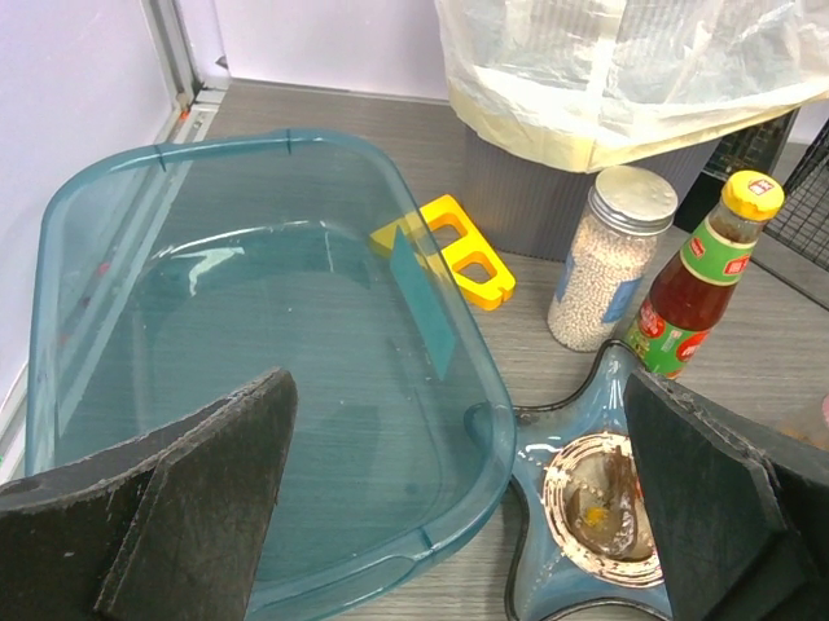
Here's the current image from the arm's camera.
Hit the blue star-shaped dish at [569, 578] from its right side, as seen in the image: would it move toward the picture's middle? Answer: Yes.
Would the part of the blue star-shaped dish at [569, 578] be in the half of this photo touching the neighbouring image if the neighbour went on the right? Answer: Yes.
